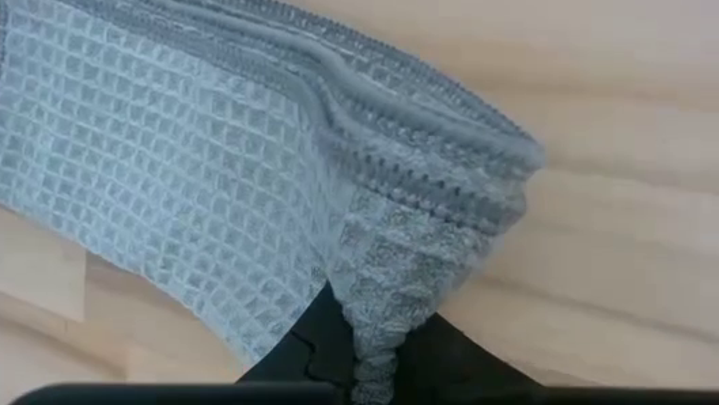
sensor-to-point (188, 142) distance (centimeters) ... 16
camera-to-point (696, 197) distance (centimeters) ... 12
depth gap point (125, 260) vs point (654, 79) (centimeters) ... 5
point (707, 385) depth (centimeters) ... 13
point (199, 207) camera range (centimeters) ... 16
